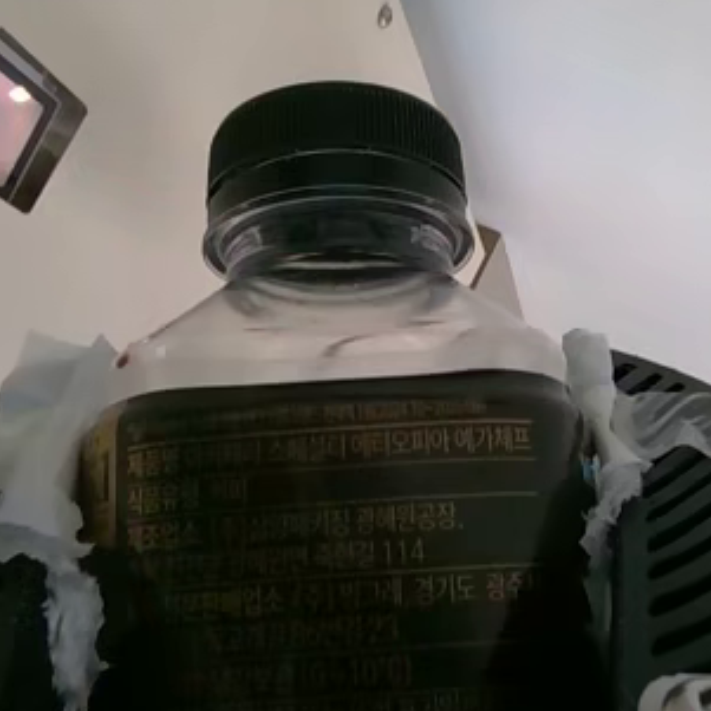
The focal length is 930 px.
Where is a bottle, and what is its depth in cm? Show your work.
Location: (348, 709)
Opposite edges: (81, 504), (582, 510)
Apparent size = sqrt((582 - 81)**2 + (510 - 504)**2) = 501 px
Actual size ~ 5.4 cm
Depth = focal length * actual size / apparent size = 930 * 5.4 / 501 = 10.0 cm
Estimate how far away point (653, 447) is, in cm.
10.2
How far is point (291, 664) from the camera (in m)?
0.092
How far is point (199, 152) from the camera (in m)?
0.465
